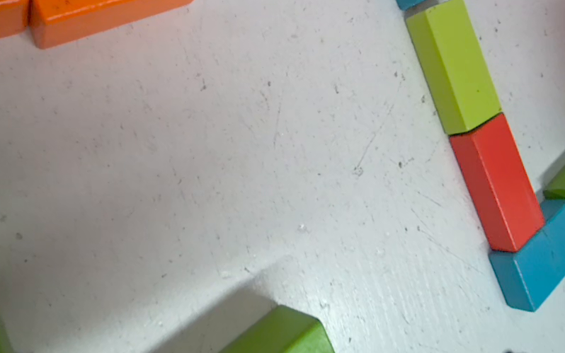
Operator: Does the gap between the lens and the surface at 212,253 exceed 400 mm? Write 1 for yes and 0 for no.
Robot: 0
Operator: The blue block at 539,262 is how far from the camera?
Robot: About 251 mm
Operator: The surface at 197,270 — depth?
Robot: About 175 mm
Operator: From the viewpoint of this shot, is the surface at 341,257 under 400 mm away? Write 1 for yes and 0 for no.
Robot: 1
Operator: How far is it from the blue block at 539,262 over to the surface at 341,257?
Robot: About 113 mm
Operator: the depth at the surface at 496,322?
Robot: About 253 mm
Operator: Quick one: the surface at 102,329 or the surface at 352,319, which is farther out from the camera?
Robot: The surface at 352,319
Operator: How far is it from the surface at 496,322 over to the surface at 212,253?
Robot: About 158 mm
